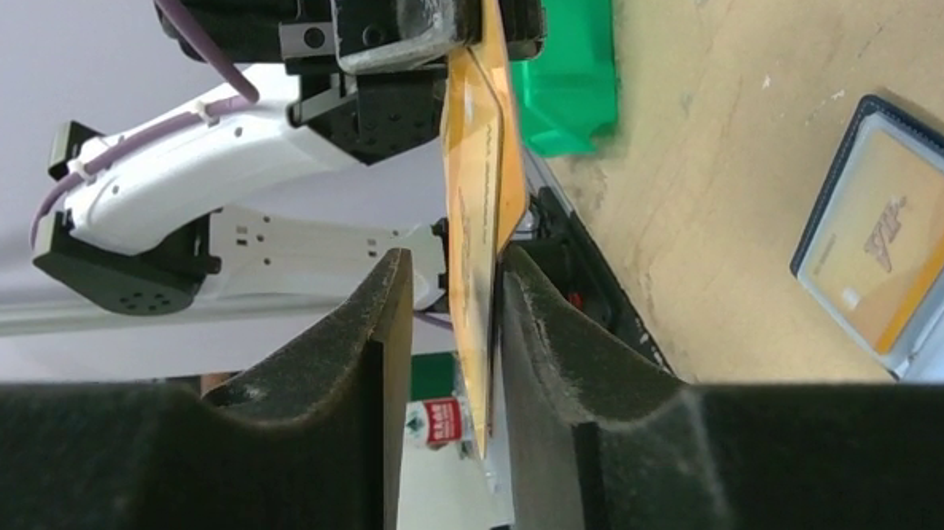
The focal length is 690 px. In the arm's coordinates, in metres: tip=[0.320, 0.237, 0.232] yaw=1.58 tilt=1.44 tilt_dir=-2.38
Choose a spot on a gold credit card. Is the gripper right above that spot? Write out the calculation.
Gold credit card: at (892, 229)
Going straight down, the gripper lands: right of the picture
Error right in the picture ≈ -0.098 m
Error up in the picture ≈ -0.015 m
Picture right, in the arm's axes = (cos(yaw), sin(yaw)) = (cos(1.58), sin(1.58)) = (-0.009, 1.000)
Picture up, in the arm's axes = (-sin(yaw), cos(yaw)) = (-1.000, -0.009)
Move = error right × picture right + error up × picture up = -0.098 × (-0.009, 1.000) + (-0.015) × (-1.000, -0.009) = (0.016, -0.098) m
Goal = tip + move = (0.320, 0.237) + (0.016, -0.098) = (0.336, 0.139) m
Distance to move = √(0.016² + (-0.098)²) = 0.099 m
Lined up (within 0.02 m)? 0.099 ≥ 0.02, so no
